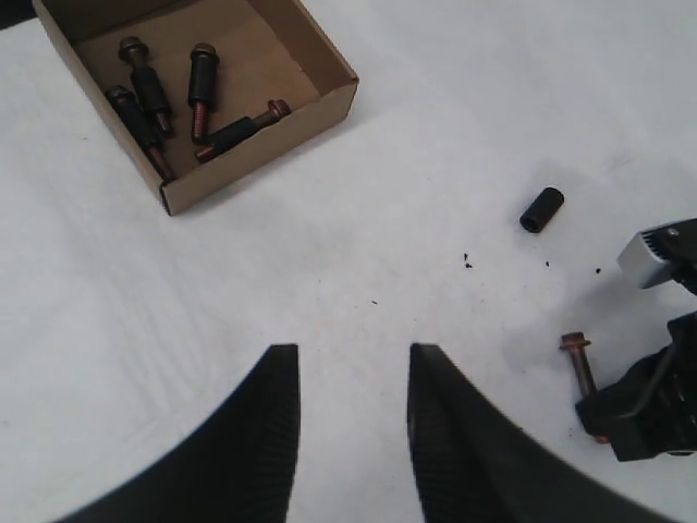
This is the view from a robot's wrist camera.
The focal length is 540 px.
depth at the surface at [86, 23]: 36.5 cm
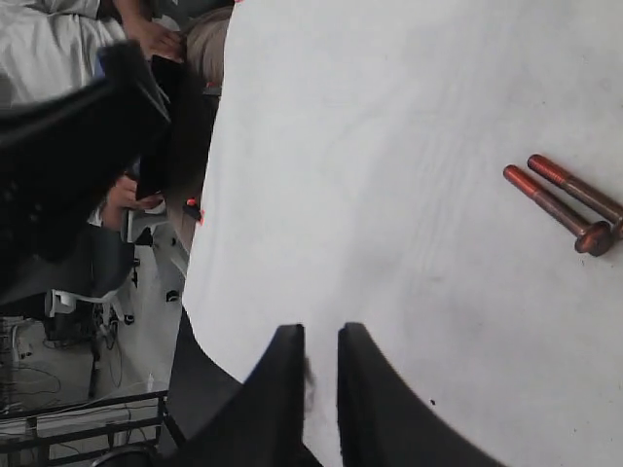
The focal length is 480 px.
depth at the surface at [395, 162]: 36.9 cm
